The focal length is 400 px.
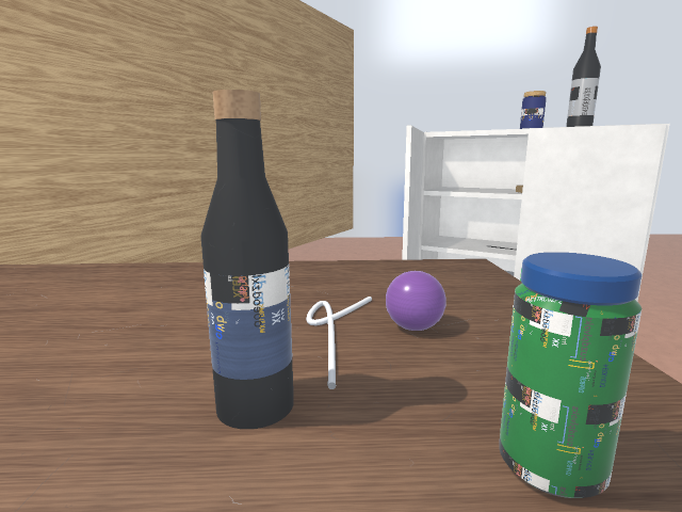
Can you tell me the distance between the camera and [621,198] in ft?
3.886

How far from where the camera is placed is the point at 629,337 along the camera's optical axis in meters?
0.205

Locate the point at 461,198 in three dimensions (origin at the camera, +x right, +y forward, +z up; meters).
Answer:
(0.495, 1.651, 0.233)

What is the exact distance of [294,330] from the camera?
0.457 metres

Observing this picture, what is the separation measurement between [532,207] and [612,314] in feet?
4.021

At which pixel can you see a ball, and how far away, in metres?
[416,300], 0.420 metres

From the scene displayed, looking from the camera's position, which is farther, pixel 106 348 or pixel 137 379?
pixel 106 348

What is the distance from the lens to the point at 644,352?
204.5cm

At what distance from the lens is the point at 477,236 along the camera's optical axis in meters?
1.650

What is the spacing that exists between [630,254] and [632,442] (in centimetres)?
114.7

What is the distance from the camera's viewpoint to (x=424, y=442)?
277mm

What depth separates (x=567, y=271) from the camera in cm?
20.7

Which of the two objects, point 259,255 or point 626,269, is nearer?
point 626,269

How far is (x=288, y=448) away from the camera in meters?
0.271

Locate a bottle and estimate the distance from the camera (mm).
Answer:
(246, 274), 264 mm

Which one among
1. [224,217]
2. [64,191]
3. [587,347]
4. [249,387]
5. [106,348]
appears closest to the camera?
[587,347]

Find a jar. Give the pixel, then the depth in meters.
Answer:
(568, 370), 0.209 meters

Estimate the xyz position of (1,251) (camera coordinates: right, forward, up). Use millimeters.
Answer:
(-1823, 2167, 26)

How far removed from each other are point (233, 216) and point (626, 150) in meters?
1.290

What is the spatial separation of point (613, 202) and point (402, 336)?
108.8 cm
